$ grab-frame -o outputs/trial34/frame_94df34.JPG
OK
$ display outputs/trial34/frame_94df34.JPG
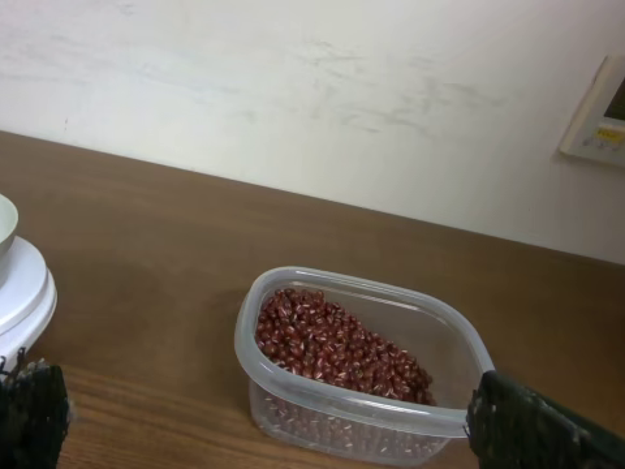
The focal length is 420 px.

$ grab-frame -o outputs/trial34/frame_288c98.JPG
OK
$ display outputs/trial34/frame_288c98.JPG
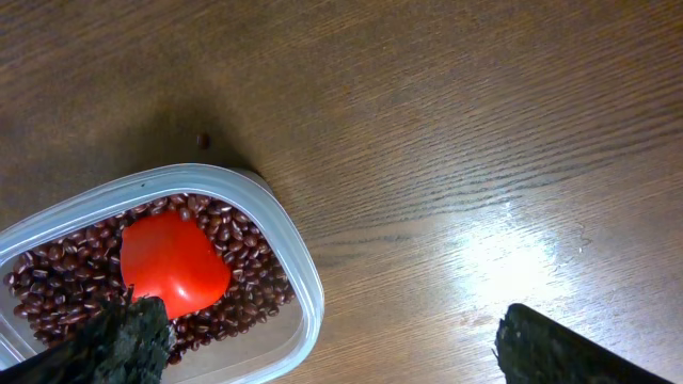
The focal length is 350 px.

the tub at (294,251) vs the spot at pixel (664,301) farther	The spot at pixel (664,301)
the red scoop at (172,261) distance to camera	16.9 cm
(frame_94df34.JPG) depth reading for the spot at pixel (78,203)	46.1 cm
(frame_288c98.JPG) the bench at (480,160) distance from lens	21.4 cm
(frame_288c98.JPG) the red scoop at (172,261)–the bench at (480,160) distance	18.3 cm
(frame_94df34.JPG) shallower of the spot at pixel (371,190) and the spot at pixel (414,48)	The spot at pixel (414,48)
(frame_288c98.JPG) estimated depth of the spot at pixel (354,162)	21.3 cm
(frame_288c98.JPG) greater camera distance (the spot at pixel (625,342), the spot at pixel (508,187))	The spot at pixel (625,342)
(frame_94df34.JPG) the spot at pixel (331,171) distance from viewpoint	60.9 cm
